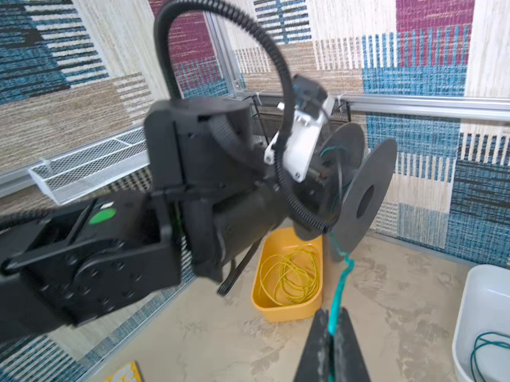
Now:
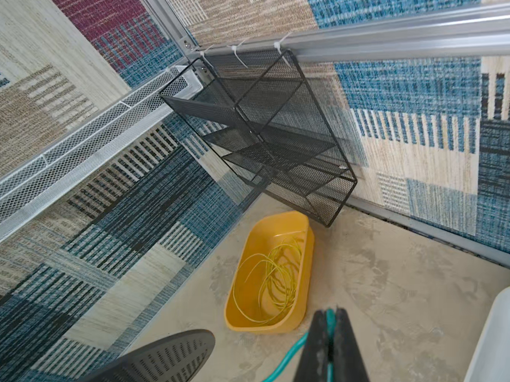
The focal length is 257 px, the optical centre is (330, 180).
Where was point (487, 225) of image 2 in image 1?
[453, 238]
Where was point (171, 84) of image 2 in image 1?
hidden
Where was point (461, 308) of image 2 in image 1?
[443, 291]
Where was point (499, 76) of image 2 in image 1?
[468, 135]
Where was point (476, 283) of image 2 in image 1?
[450, 275]
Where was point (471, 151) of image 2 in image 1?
[448, 181]
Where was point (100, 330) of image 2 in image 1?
[81, 333]
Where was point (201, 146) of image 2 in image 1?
hidden
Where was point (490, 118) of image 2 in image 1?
[461, 159]
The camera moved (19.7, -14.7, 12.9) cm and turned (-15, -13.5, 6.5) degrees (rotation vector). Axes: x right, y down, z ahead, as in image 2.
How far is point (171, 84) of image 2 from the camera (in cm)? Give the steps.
Same point in image 1: hidden, so can't triangulate
Estimated depth ≈ 54.3 cm
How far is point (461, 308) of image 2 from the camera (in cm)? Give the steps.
Same point in image 1: (443, 291)
Lens distortion: small, but non-square pixels can throw off triangulation
Estimated depth ≈ 41.9 cm
